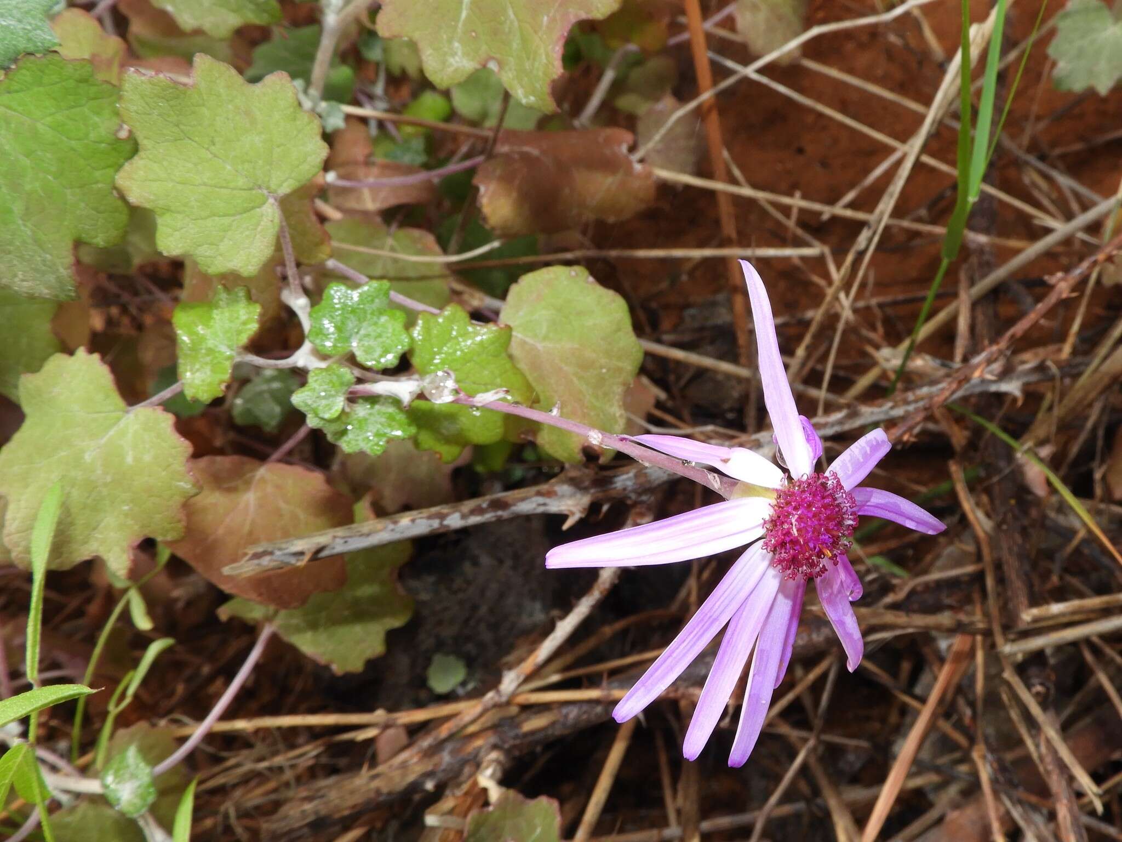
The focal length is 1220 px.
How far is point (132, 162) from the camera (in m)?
0.12
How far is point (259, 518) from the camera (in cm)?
14.7
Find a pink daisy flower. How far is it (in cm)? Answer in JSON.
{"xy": [770, 562], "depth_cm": 11.5}
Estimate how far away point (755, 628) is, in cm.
11.5
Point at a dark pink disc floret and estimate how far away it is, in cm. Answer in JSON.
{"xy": [810, 525], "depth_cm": 11.1}
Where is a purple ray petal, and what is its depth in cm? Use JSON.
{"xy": [669, 538], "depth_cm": 11.0}
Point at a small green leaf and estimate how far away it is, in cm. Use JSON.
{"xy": [218, 161], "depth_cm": 12.7}
